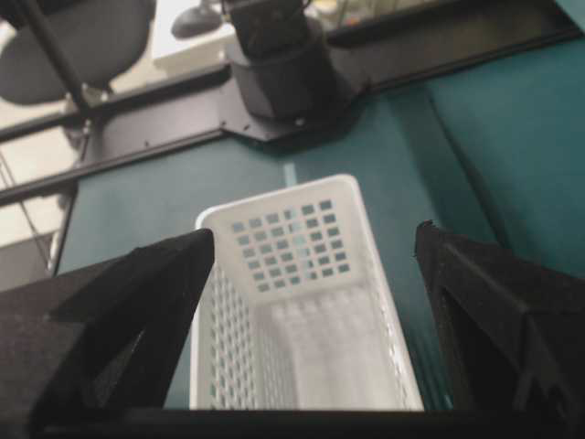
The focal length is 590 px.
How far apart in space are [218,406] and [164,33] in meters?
0.938

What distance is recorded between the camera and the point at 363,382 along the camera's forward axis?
483mm

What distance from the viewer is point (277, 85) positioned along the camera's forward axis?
71.3cm

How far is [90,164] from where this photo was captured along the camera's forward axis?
0.811 m

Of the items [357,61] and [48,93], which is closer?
[357,61]

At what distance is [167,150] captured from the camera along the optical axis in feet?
2.568

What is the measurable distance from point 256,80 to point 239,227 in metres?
0.274

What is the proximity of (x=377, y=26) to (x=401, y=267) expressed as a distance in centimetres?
44.7

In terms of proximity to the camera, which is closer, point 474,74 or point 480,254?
point 480,254

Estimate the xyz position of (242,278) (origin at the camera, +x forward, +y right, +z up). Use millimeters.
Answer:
(538, -42, -46)

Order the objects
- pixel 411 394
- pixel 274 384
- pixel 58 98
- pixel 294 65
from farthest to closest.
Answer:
pixel 58 98 → pixel 294 65 → pixel 274 384 → pixel 411 394

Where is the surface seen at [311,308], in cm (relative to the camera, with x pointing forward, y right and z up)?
(54.9, 2.1, -7.5)

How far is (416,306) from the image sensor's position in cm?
52.2

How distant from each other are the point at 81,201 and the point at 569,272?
1.865 ft

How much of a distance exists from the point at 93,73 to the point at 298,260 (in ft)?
4.182

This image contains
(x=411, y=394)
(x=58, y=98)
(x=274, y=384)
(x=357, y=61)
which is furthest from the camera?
(x=58, y=98)

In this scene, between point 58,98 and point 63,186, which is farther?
point 58,98

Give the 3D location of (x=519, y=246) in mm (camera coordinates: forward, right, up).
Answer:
(540, 210, -17)

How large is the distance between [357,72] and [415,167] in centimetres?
18.7

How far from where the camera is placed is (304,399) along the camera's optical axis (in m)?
0.486

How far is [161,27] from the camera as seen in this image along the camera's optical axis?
1.186 m

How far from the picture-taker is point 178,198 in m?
0.712

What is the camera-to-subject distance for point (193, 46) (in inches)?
43.16
